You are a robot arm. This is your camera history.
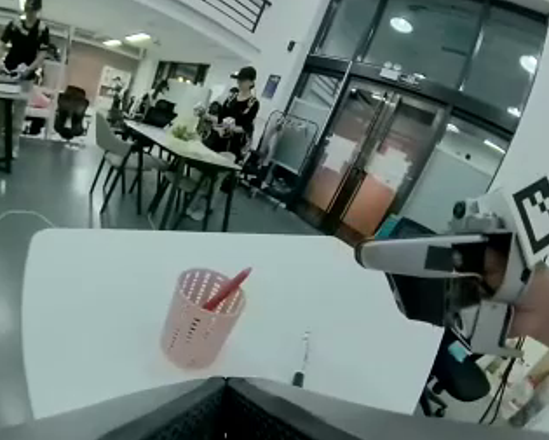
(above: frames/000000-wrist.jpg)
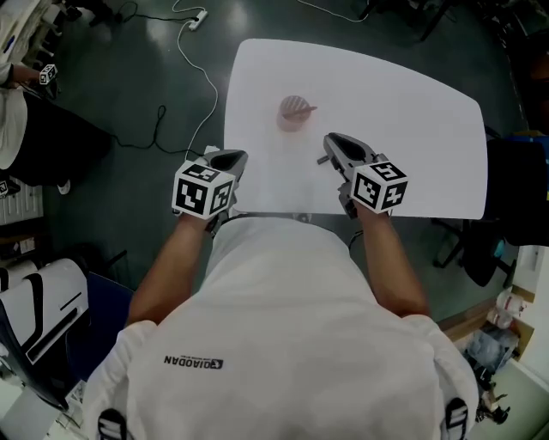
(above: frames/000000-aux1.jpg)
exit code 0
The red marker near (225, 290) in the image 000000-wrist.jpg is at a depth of 31 cm.
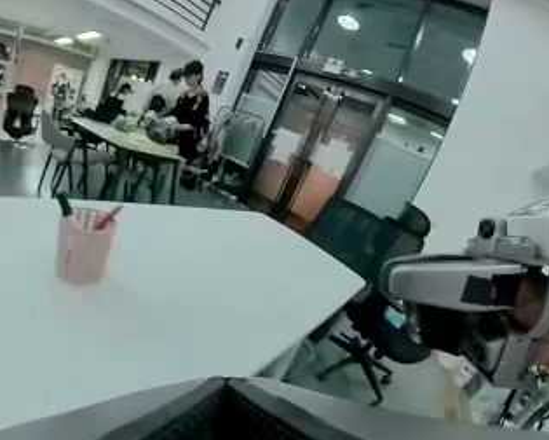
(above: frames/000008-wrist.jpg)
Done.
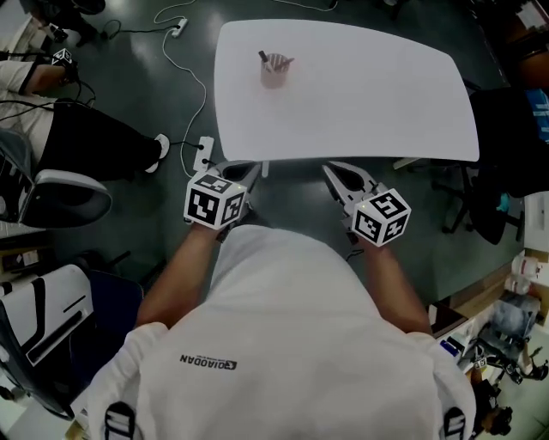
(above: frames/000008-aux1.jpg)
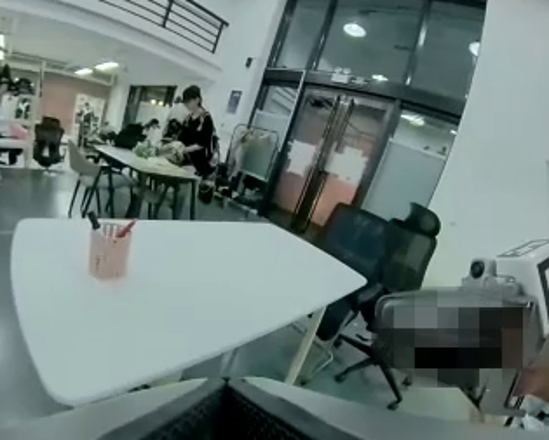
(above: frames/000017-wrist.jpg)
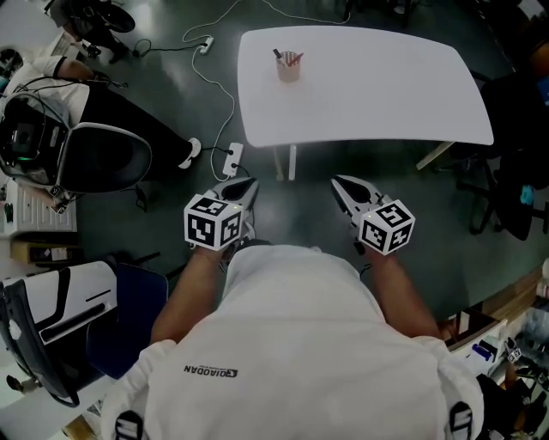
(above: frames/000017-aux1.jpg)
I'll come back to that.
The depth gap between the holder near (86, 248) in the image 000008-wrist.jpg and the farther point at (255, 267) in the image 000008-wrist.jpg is 38 cm.
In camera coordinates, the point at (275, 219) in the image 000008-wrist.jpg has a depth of 448 cm.
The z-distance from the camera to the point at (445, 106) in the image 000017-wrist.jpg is 344 cm.
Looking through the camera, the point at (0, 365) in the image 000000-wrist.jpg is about 58 cm away.
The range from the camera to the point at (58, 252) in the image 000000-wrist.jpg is 35 cm.
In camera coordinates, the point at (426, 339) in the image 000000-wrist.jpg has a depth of 70 cm.
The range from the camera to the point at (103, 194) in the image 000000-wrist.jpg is 226 cm.
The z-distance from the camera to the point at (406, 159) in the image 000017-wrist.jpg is 380 cm.
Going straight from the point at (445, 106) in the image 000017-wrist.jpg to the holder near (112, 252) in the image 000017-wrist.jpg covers 440 cm.
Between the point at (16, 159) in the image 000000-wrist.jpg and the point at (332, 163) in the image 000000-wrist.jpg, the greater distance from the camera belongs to the point at (332, 163) in the image 000000-wrist.jpg.
